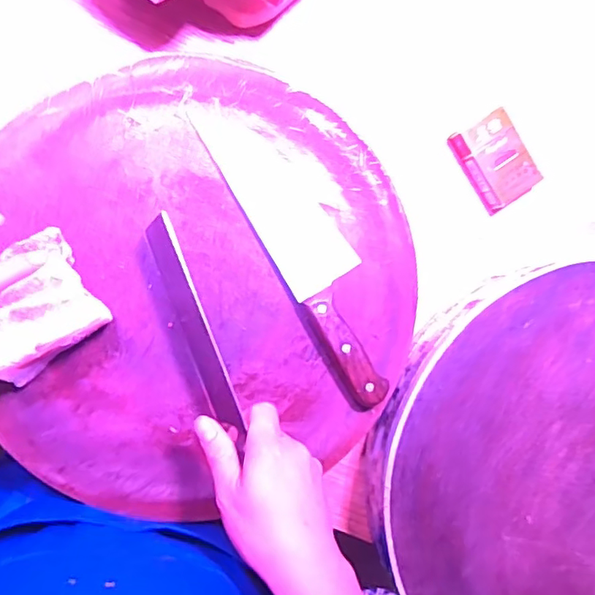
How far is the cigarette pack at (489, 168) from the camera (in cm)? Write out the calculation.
Edge pixels: (474, 124), (518, 199)
True span across the line of sight ≈ 8.8 cm
Span in the image = sqrt((518 - 474)^2 + (199 - 124)^2) = 87 px
Focal length ≈ 530 px
Depth = focal length * true span / span in the image = 530 * 8.8 / 87 = 53.6 cm
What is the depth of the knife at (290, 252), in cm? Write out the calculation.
Edge pixels: (200, 107), (370, 410)
True span across the line of sight ≈ 30.8 cm
Span in the image = sqrt((370 - 200)^2 + (410 - 107)^2) = 347 px
Depth = focal length * true span / span in the image = 530 * 30.8 / 347 = 47.0 cm
